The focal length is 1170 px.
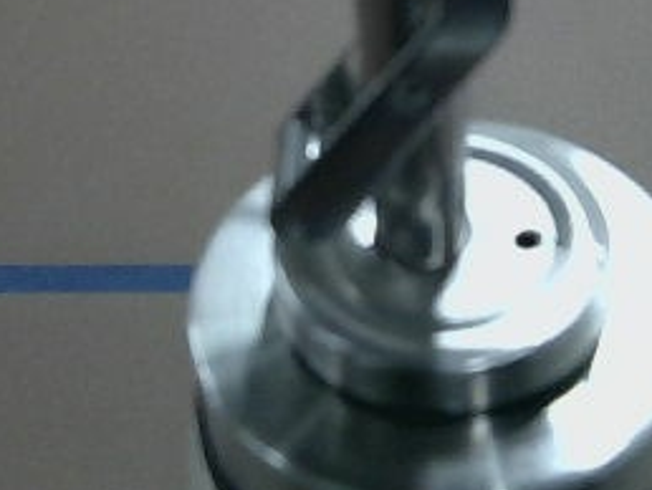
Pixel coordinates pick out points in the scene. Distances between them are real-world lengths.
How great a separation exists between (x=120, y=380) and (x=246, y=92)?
0.117 m

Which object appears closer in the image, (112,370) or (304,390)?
(304,390)

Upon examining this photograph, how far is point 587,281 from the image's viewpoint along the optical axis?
4.90 inches

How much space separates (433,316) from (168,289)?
0.221m

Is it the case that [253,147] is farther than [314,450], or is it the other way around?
[253,147]

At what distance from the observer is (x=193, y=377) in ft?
1.031

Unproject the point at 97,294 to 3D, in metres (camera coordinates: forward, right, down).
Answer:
(0.336, -0.064, 0.014)

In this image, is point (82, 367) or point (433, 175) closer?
point (433, 175)

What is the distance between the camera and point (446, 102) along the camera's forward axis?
10.5 cm

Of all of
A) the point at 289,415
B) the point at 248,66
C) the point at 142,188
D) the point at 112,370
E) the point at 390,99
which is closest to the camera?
the point at 390,99

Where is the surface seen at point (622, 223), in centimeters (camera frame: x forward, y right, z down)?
(13.9, 3.6, -0.3)

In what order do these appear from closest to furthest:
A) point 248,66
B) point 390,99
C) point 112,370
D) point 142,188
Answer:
1. point 390,99
2. point 112,370
3. point 142,188
4. point 248,66

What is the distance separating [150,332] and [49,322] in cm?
2.9

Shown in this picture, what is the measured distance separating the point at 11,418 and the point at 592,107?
200 millimetres

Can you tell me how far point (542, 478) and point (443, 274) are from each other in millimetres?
23

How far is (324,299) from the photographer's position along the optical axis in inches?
4.82

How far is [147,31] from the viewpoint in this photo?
16.34 inches

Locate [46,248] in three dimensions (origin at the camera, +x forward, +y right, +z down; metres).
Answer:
(0.348, -0.081, 0.001)

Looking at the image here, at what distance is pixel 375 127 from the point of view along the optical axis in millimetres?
108

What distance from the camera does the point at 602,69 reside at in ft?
1.270

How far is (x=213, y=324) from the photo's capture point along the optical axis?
13.2cm

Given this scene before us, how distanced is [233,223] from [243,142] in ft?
0.783

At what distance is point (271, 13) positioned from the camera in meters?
0.418
